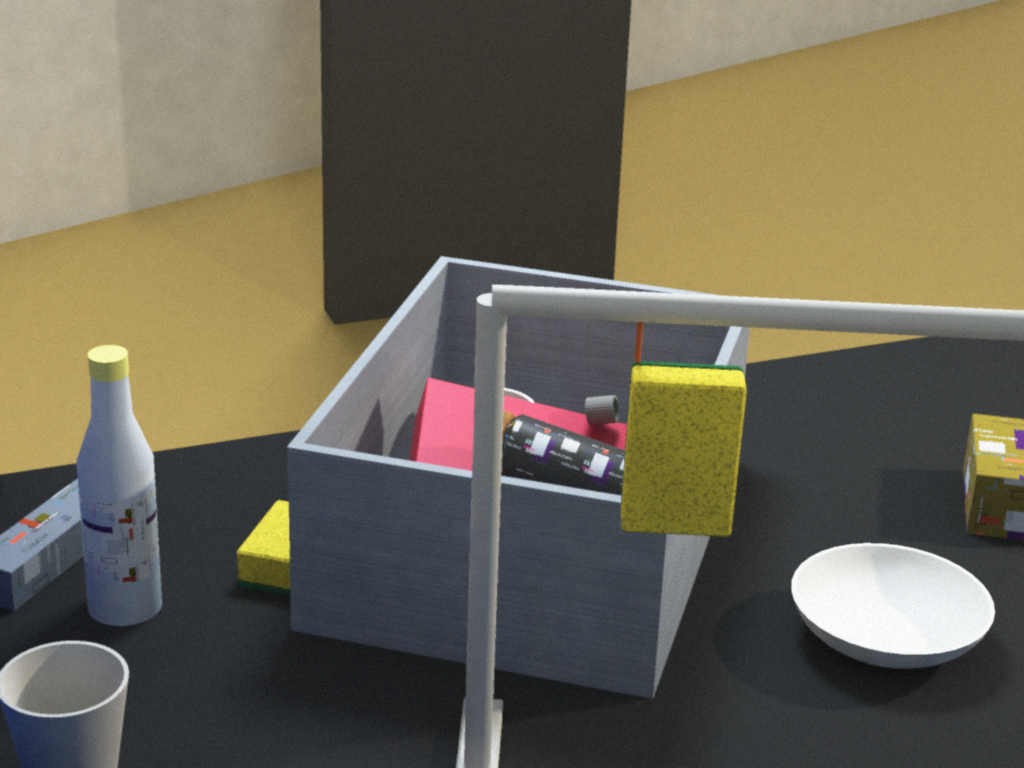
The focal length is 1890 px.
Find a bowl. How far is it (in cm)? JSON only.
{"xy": [892, 605], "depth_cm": 159.1}
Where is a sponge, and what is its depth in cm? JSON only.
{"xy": [682, 448], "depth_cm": 121.3}
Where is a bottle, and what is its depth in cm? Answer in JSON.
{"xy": [117, 500], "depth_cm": 148.0}
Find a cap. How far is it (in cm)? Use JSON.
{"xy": [602, 410], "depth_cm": 162.5}
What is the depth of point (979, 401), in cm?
194.6
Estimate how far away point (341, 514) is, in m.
1.473
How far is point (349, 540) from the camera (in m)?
1.481
